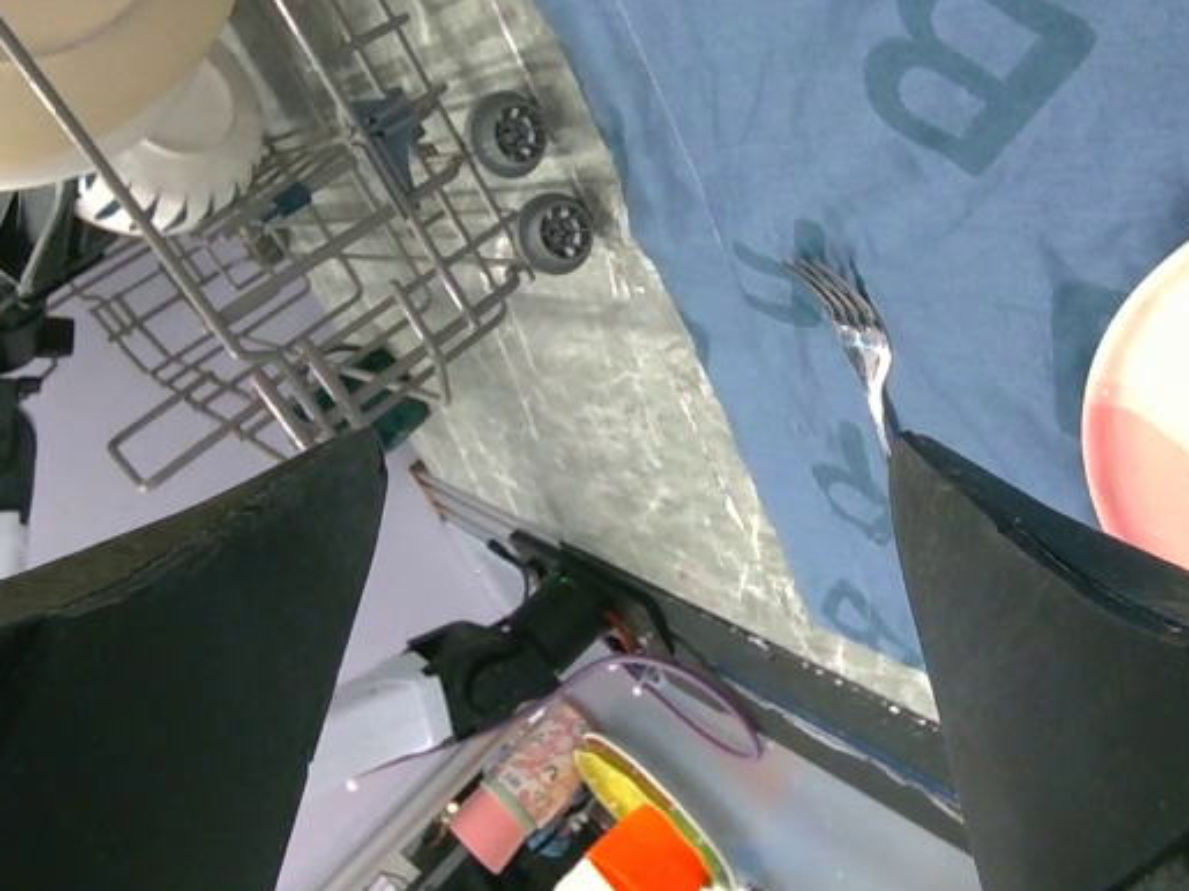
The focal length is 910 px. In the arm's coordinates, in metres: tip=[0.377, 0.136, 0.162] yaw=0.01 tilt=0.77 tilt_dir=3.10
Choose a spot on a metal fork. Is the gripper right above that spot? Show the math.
Metal fork: pixel (864, 338)
Spot straight below the gripper: (1057, 105)
Offset right in the image ~ -0.036 m
Offset up in the image ~ -0.111 m
Image right, in the arm's axes = (cos(yaw), sin(yaw)) = (cos(0.01), sin(0.01)) = (1.000, 0.010)
Image up, in the arm's axes = (-sin(yaw), cos(yaw)) = (-0.010, 1.000)
Move = offset right * image right + offset up * image up = -0.036 * (1.000, 0.010) + (-0.111) * (-0.010, 1.000) = (-0.035, -0.111) m
Goal = tip + move = (0.377, 0.136) + (-0.035, -0.111) = (0.342, 0.025) m
Length of the move = sqrt((-0.035)**2 + (-0.111)**2) = 0.116 m
Lined up (within 0.02 m)? 0.116 >= 0.02, so no
